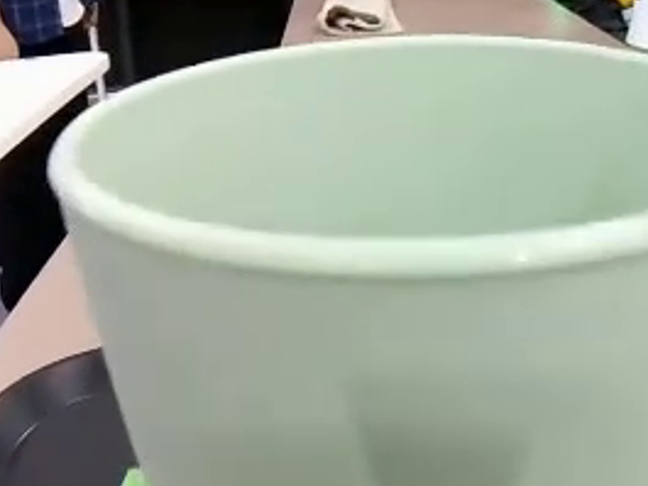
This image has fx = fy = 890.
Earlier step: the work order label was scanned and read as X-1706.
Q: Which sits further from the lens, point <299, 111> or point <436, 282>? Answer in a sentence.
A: Of point <436, 282> and point <299, 111>, the camera is farther from point <299, 111>.
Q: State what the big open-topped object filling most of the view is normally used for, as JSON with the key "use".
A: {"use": "holding drinks or other contents"}
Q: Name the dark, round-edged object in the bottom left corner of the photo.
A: A black plate or tray
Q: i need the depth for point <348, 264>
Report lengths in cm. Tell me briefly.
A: Point <348, 264> is at a depth of 6.4 cm.
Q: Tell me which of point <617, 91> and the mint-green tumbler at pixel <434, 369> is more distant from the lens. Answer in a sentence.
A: Of the pair point <617, 91> and the mint-green tumbler at pixel <434, 369>, the one farther out is point <617, 91>.
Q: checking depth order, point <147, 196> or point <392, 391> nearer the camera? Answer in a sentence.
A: The nearer to the camera, of point <147, 196> and point <392, 391>, is point <392, 391>.
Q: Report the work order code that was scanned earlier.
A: The work order code scanned earlier was X-1706.
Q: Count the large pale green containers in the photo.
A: There is one large pale green container.
